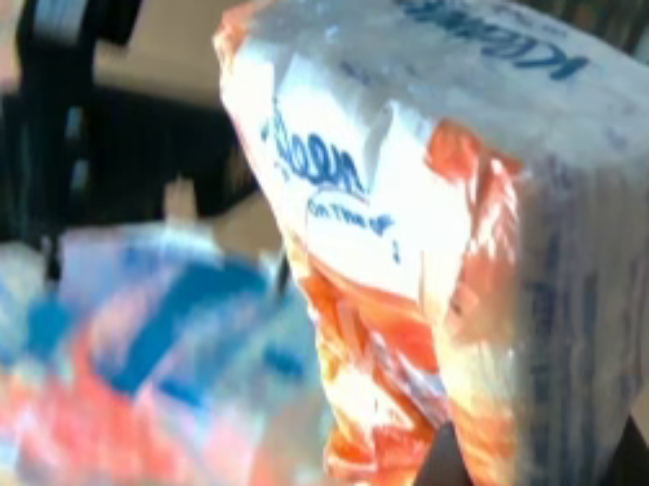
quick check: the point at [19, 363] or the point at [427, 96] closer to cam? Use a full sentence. Out of the point at [19, 363] and the point at [427, 96], closest to the camera is the point at [427, 96].
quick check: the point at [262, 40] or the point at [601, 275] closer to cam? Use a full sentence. Out of the point at [262, 40] and the point at [601, 275], closest to the camera is the point at [601, 275].
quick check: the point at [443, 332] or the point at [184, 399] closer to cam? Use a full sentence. Out of the point at [443, 332] and the point at [184, 399], closest to the camera is the point at [443, 332].
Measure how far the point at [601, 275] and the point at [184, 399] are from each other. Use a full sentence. In the real scene, the point at [601, 275] and the point at [184, 399] are separated by 125.6 centimeters, point to point.
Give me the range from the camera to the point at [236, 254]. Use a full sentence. From where the picture was taken, the point at [236, 254] is about 116.2 centimeters away.
